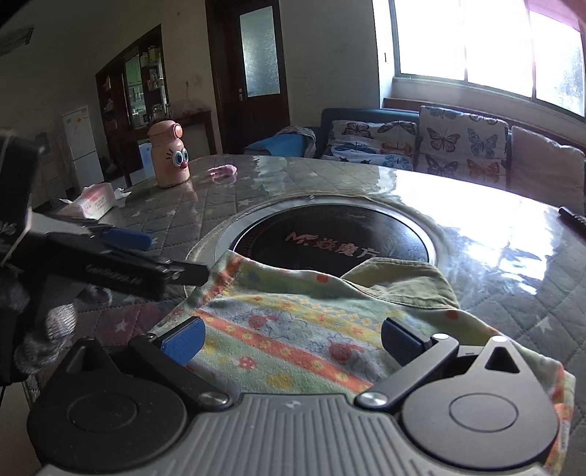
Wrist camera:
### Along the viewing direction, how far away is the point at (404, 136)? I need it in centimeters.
That's 152cm.

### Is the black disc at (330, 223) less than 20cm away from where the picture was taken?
no

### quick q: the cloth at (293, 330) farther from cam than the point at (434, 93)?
no

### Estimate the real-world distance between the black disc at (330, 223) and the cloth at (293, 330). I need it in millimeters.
Roughly 206mm in a straight line.

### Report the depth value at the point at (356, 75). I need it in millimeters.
1646mm or so.

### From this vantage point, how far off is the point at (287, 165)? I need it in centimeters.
Depth: 60cm.

